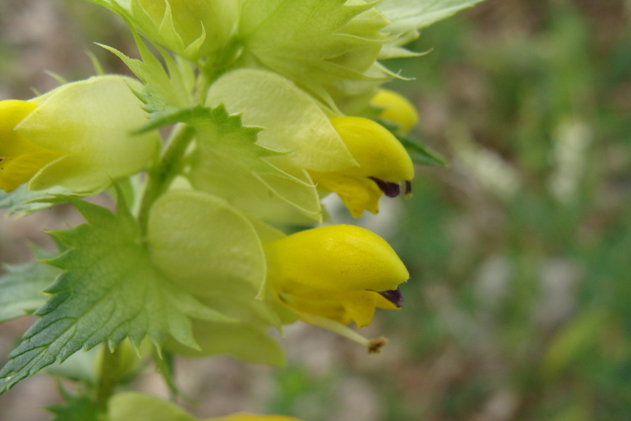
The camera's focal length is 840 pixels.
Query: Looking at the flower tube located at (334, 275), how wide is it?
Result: 8 millimeters
